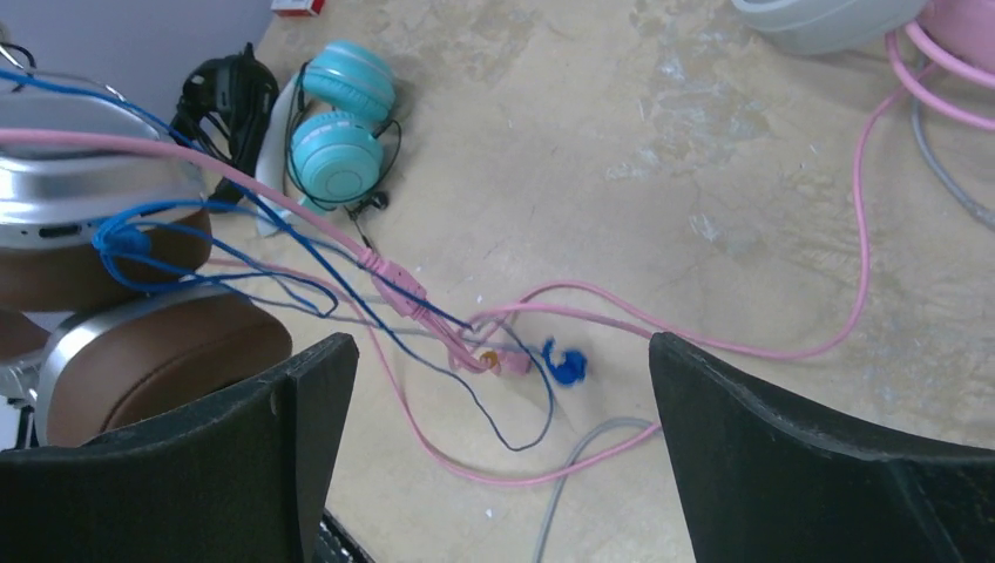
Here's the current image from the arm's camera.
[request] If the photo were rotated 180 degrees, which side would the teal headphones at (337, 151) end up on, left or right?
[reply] Right.
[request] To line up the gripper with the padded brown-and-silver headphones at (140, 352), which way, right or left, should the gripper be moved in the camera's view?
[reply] Left.
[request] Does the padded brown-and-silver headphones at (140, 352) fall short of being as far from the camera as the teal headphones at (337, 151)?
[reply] Yes.
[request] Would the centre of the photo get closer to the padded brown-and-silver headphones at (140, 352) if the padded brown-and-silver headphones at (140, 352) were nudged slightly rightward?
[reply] Yes.
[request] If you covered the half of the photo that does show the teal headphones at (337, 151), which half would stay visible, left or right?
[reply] Right.
